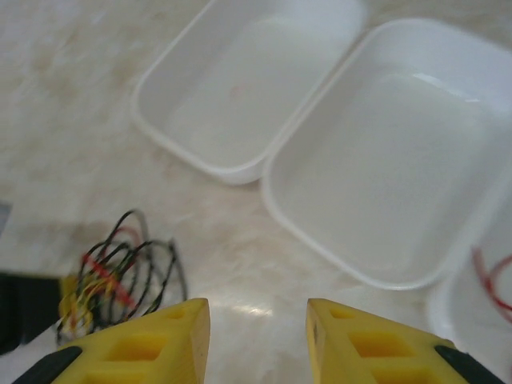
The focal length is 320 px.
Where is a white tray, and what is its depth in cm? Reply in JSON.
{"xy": [390, 175], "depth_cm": 31.6}
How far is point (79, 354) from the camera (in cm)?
6.2
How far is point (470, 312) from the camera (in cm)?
26.7
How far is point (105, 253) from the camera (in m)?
0.324
